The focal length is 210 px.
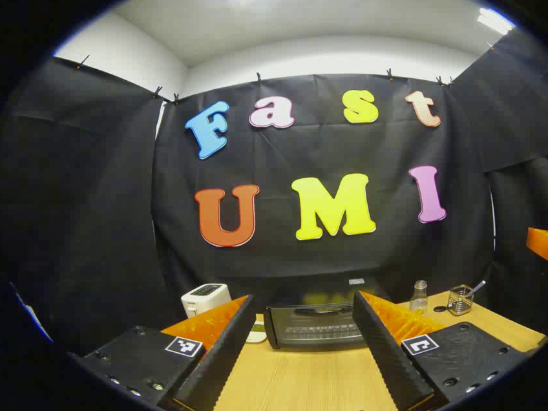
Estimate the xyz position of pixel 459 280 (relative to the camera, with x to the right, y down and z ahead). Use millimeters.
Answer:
(847, 405, 612)

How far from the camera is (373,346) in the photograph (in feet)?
0.26

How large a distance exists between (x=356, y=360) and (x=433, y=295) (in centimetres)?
58.3

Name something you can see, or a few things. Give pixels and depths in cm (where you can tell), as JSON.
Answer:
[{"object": "wooden table", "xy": [307, 385]}, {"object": "toaster", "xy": [205, 298], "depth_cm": 60.4}, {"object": "electric oven", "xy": [317, 326], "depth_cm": 43.6}]

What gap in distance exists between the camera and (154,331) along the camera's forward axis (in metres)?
0.07

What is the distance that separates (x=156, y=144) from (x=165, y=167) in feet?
0.60

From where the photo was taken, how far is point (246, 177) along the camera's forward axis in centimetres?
92.0

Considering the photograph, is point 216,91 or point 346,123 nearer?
point 346,123

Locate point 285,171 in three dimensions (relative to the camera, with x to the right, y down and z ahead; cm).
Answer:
(4.7, -16.8, 89.0)

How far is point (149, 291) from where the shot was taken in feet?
2.43

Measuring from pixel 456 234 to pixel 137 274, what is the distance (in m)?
1.44

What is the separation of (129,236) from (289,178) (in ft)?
2.52

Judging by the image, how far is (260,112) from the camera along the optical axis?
95.5 centimetres

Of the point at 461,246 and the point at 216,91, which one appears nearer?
the point at 461,246

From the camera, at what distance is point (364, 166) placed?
0.82 meters

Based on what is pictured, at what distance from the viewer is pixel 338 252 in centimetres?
76.9

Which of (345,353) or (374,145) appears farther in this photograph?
(374,145)

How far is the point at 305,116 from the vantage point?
911 mm
